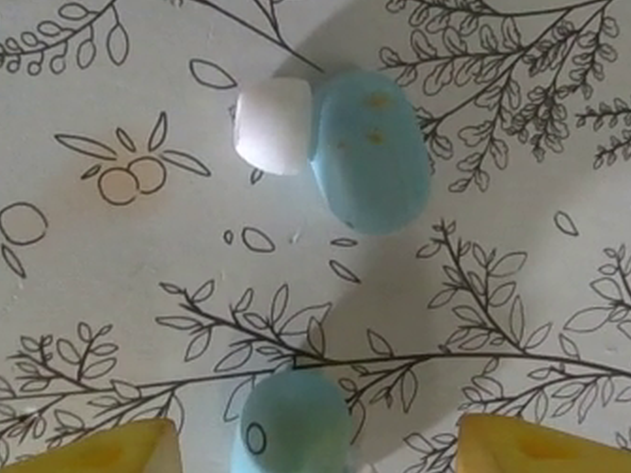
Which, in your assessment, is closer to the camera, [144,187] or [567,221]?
[144,187]

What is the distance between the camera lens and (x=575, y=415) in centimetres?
12.9

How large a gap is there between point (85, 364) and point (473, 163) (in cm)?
6.2

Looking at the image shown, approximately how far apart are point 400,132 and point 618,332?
6.2 cm

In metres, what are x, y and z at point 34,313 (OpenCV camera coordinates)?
(-0.037, 0.010, 0.097)

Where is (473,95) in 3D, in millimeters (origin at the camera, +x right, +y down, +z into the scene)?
(23, -21, 107)

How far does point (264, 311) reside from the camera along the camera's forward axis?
106mm

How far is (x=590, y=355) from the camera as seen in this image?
126 millimetres

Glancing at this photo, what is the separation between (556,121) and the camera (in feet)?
0.368

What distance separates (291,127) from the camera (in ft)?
0.296

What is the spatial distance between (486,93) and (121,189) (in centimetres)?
5.4

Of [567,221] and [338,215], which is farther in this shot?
[567,221]

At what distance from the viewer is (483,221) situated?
11.3 centimetres

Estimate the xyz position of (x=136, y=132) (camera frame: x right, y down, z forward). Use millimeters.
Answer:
(-23, -13, 94)

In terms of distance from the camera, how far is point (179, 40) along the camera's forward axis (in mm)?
93

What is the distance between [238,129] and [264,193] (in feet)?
0.041

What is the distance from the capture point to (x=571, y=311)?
122mm

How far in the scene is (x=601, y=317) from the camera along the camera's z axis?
125 mm

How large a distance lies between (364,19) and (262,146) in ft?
0.078

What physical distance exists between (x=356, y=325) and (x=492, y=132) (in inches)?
1.38
